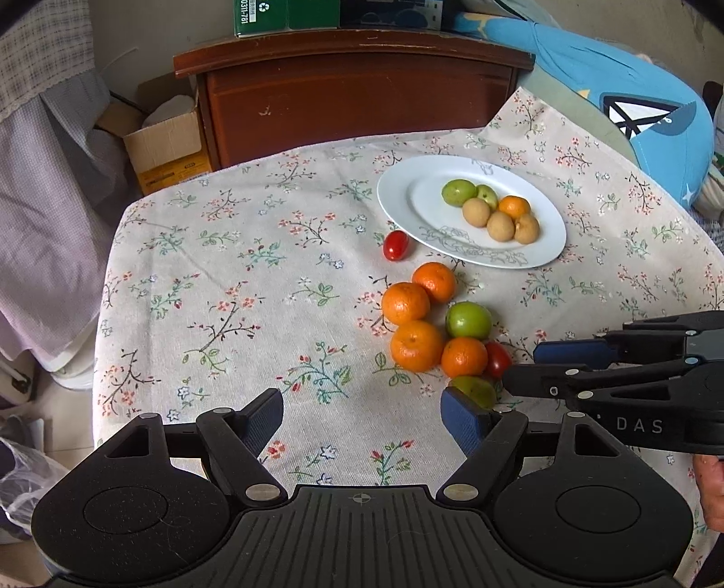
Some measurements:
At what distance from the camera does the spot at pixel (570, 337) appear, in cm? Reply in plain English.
The spot at pixel (570, 337) has a depth from the camera of 23.6cm.
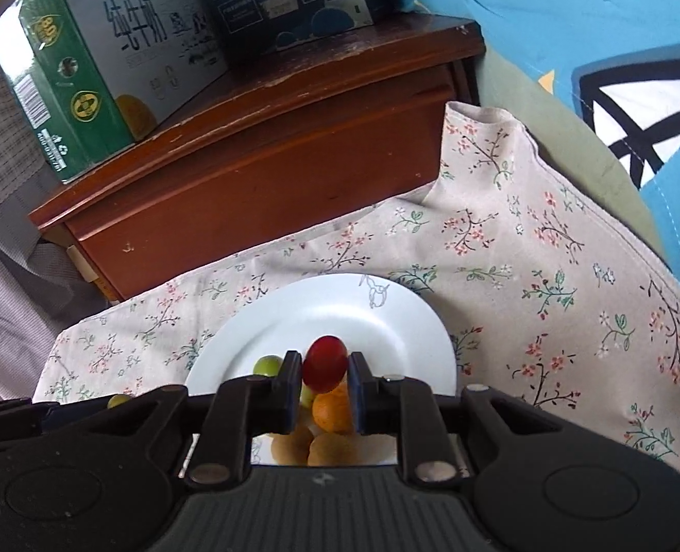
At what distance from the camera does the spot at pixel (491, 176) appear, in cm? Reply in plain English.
The spot at pixel (491, 176) has a depth from the camera of 30.8cm.
